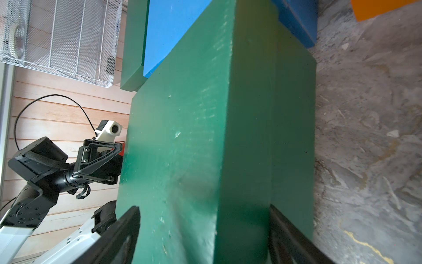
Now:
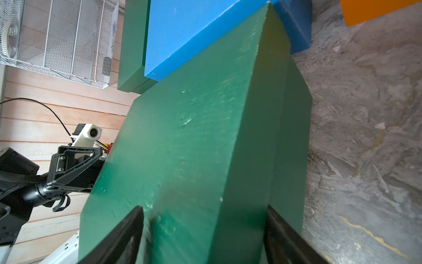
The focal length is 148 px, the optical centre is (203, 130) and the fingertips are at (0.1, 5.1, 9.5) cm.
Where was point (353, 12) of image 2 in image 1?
[364, 5]
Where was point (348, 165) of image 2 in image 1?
[355, 176]
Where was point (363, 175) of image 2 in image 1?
[372, 188]
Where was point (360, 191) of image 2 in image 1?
[368, 205]
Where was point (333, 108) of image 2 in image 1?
[340, 112]
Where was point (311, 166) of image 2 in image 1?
[315, 175]
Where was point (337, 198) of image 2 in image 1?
[341, 211]
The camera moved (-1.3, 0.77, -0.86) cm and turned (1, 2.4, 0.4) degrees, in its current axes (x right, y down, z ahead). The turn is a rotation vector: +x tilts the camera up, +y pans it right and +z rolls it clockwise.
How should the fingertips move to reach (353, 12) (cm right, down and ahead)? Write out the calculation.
Same point in image 1: (364, 5)
Lens distortion: small
With the camera's turn undone = (364, 5) rotated by (-1, -2.4, -0.4) degrees = (348, 13)
Parallax in x = 348 - 353 = -5 px, too small to triangulate
Depth ≈ 13.9 cm
Right of the camera ≈ 14.2 cm
Down from the camera ≈ -10.3 cm
Offset = (right, down, depth) - fingertips = (14.2, -10.3, 13.9) - (0.1, 5.1, 9.5) = (14.1, -15.4, 4.4) cm
Would closing now pinch that exact spot? no
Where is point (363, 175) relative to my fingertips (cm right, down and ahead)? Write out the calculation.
Same point in image 1: (372, 188)
Lens distortion: small
With the camera's turn undone = (372, 188) rotated by (-1, -2.4, -0.4) degrees = (360, 187)
Parallax in y = 187 - 175 = 12 px
Pixels from centre = 187 - 130 = 57 px
Depth = (focal length × move down - pixels from centre × move ahead) / parallax = (148 × 0.77 - 57 × (-0.86)) / 12 = (113.96 - (-49.02)) / 12 = 162.98 / 12 = 13.6 cm
Right of the camera ≈ 14.8 cm
Down from the camera ≈ 3.9 cm
Offset = (right, down, depth) - fingertips = (14.8, 3.9, 13.6) - (0.1, 5.1, 9.5) = (14.7, -1.2, 4.1) cm
Would closing now pinch that exact spot? no
